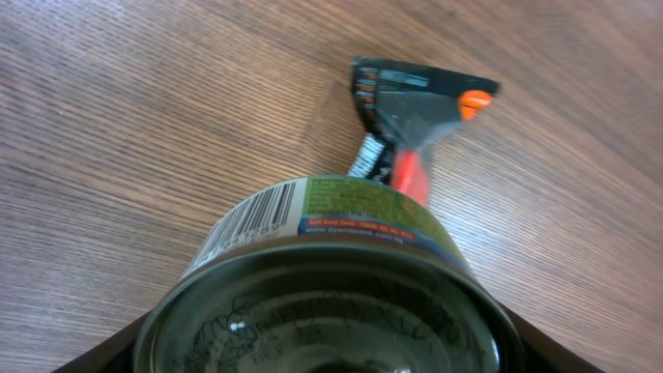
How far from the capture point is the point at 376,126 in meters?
0.172

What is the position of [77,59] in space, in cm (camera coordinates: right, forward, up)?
(-10.9, 14.3, 5.5)

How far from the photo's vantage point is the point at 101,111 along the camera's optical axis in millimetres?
150

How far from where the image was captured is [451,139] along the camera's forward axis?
20.5cm

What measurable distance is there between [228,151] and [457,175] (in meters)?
0.139

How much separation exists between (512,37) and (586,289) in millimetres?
216

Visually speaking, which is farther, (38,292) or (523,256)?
(523,256)

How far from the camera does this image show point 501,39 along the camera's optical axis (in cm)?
19.9

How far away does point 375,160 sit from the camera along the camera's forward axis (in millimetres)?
180

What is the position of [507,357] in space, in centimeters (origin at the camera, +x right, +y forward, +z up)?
(3.7, 7.0, -3.6)

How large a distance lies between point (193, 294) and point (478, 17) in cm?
20.5

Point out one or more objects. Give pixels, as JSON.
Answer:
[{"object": "can", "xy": [332, 224]}]

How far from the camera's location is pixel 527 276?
251 millimetres

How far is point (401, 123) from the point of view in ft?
0.547

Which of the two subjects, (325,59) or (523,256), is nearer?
(325,59)

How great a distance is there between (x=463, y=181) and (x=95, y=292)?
216 mm

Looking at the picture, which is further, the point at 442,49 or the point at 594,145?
the point at 594,145

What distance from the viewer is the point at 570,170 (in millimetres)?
238
